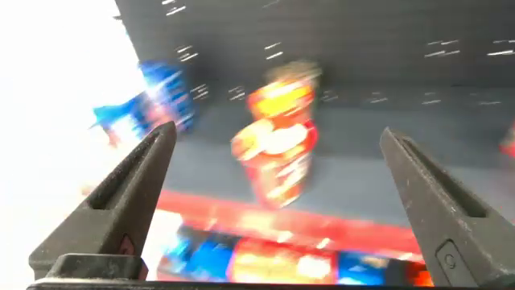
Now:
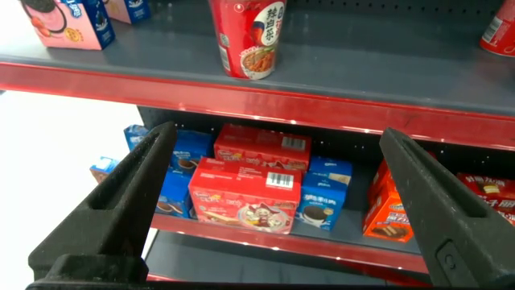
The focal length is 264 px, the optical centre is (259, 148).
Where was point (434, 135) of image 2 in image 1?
hidden
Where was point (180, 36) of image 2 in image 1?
[221, 148]
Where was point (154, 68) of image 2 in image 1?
[200, 189]
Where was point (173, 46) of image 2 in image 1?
[215, 160]
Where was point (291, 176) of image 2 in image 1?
[326, 259]
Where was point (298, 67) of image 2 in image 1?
[324, 185]
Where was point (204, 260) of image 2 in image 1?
out of view
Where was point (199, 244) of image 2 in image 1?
out of view
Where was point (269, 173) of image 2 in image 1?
[305, 255]
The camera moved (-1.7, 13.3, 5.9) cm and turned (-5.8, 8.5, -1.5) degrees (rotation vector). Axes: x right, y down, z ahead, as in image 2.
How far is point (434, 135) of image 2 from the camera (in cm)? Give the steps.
Match in image 1: hidden, so can't triangulate
Estimated depth ≈ 33.6 cm
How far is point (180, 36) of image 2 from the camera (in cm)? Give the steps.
Match in image 1: (221, 148)
Lens distortion: small
Without the rotation = (221, 148) rotated by (5.8, -8.5, 1.5) degrees = (180, 119)
Parallax in y = 119 - 36 = 83 px
Pixels from centre = 119 - 148 = -29 px
Depth = (focal length · move down - pixels from centre · move ahead) / parallax = (264 · 13.3 - (-29) · 5.9) / 83 = (3511.2 - (-171.1)) / 83 = 3682.3 / 83 = 44.4 cm
